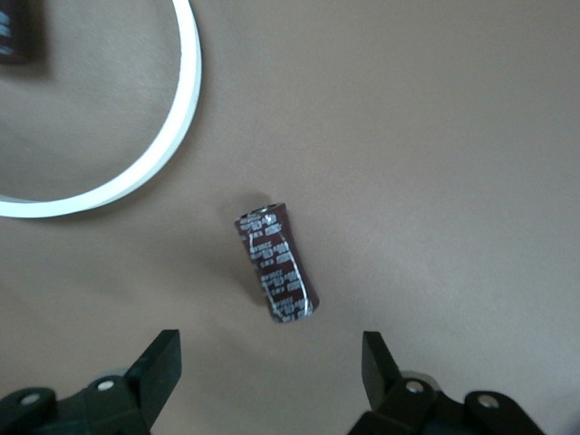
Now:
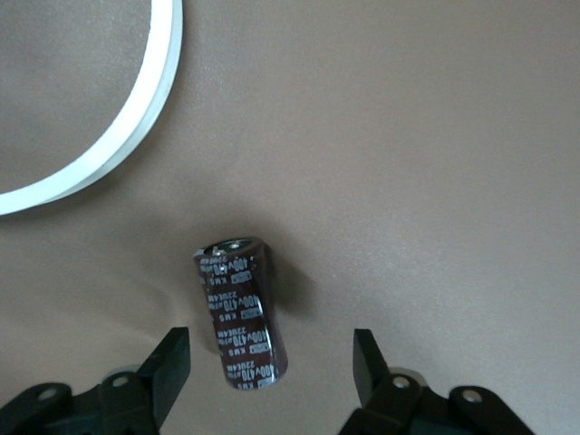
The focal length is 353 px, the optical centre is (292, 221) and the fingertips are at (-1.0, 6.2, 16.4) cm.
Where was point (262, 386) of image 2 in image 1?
[301, 316]
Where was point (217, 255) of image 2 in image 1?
[252, 215]
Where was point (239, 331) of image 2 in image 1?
[277, 273]
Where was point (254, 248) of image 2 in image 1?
[280, 206]
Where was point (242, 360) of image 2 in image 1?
[283, 297]
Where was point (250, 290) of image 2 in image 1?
[281, 239]
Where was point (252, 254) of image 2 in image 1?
[279, 210]
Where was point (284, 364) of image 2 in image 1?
[315, 299]
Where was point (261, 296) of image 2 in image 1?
[290, 243]
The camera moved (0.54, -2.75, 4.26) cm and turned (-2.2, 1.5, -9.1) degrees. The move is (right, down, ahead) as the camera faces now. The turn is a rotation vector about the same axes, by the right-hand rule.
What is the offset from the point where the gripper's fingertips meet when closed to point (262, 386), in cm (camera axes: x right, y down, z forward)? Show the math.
In image 1: (301, 316)
Lens distortion: small
Corrected for the turn = (301, 316) rotated by (2.2, -1.5, 9.1) degrees = (278, 301)
Parallax in y = 301 - 386 = -85 px
Pixels from centre = 301 - 221 = 80 px
Depth = (focal length * move down - pixels from centre * move ahead) / parallax = (353 * (-2.75) - 80 * 4.26) / (-85) = (-970.75 - 340.8) / (-85) = -1311.55 / (-85) = 15.4 cm
Right of the camera = (x - centre x) * depth / focal length = (262 - 292) * 15.4 / 353 = -1.3 cm
Down from the camera = (y - centre y) * depth / focal length = (386 - 221) * 15.4 / 353 = 7.2 cm
From the fingertips = (right, down, depth) - fingertips = (-1.3, 7.2, 15.4) - (-1.0, 6.2, 16.4) = (-0.3, 1.0, -1.0) cm
Between the fingers? yes
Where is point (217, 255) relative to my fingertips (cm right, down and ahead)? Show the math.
In image 1: (252, 215)
Lens distortion: small
Corrected for the turn = (252, 215) rotated by (2.2, -1.5, 9.1) degrees = (245, 194)
Parallax in y = 194 - 255 = -61 px
Pixels from centre = 194 - 221 = -27 px
Depth = (focal length * move down - pixels from centre * move ahead) / parallax = (353 * (-2.75) - (-27) * 4.26) / (-61) = (-970.75 - (-115.02)) / (-61) = -855.73 / (-61) = 14.0 cm
Right of the camera = (x - centre x) * depth / focal length = (217 - 292) * 14.0 / 353 = -3.0 cm
Down from the camera = (y - centre y) * depth / focal length = (255 - 221) * 14.0 / 353 = 1.3 cm
From the fingertips = (right, down, depth) - fingertips = (-3.0, 1.3, 14.0) - (-1.0, 6.2, 16.4) = (-2.0, -4.9, -2.4) cm
Between the fingers? no
